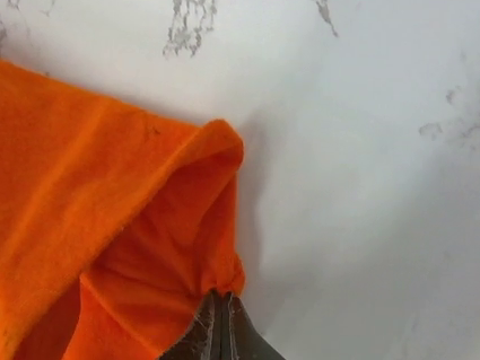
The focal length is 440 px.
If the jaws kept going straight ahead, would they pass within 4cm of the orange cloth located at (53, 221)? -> No.
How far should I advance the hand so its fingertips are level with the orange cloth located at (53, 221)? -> About 0.017m.
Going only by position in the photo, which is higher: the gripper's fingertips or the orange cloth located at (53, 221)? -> The orange cloth located at (53, 221).
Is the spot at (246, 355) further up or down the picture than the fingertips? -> Down.
